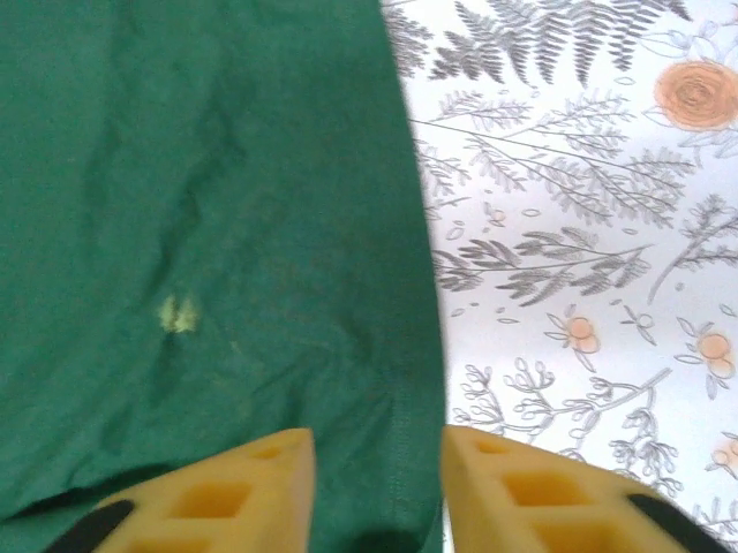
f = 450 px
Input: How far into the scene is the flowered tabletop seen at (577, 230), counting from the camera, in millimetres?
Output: about 222 mm
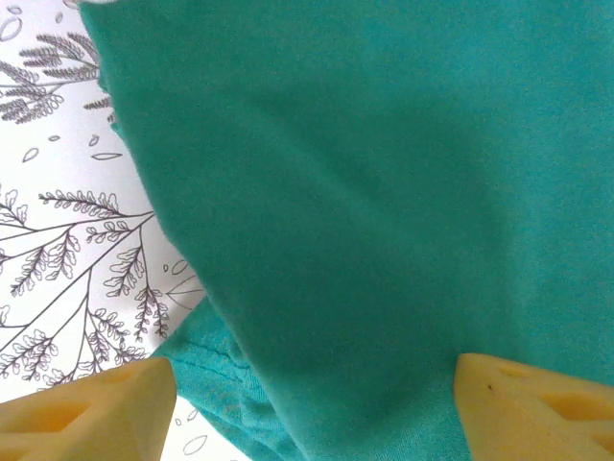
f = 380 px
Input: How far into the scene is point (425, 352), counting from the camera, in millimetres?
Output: about 98 mm
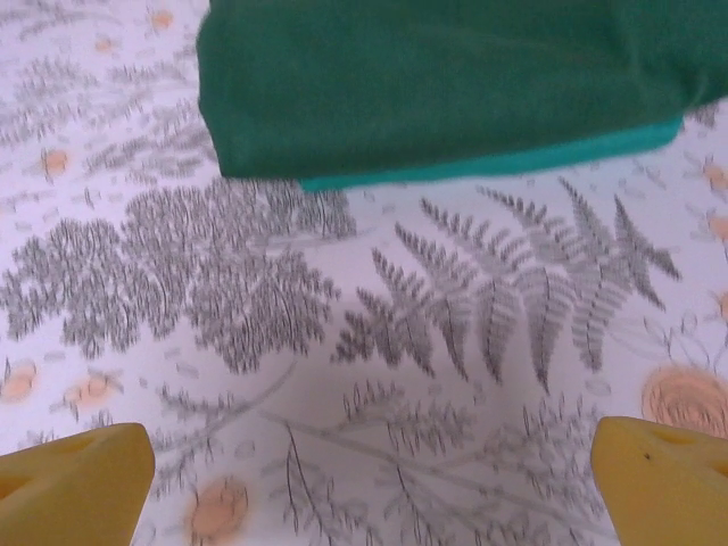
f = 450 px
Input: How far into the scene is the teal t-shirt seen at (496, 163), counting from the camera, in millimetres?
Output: about 213 mm
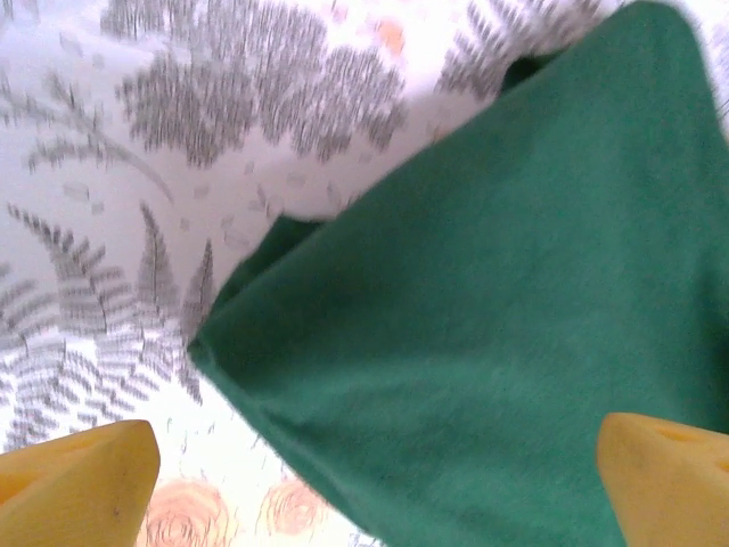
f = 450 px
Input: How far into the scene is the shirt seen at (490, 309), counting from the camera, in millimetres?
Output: about 171 mm
